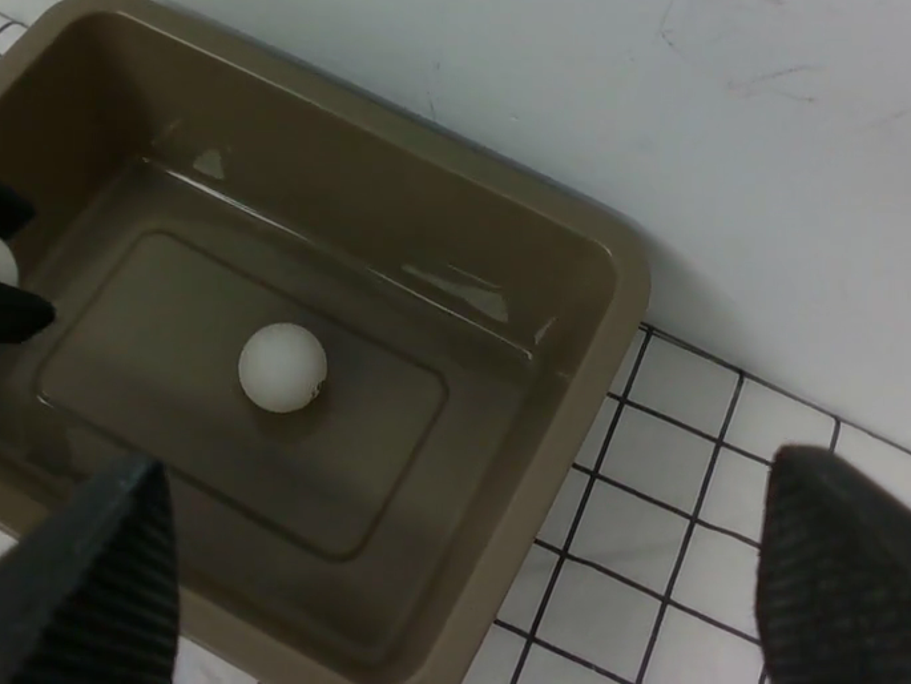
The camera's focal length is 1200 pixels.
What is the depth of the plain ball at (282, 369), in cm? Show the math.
Real span ≈ 4.1 cm
Endpoints: (282, 324), (282, 413)
Span in pixels = 413 - 324 = 89 px
Distance = focal length × real span / span in pixels = 1200 × 4.1 / 89 = 55.3 cm
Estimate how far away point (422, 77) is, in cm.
53.2
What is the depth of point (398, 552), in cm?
54.4
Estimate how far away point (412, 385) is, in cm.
58.6
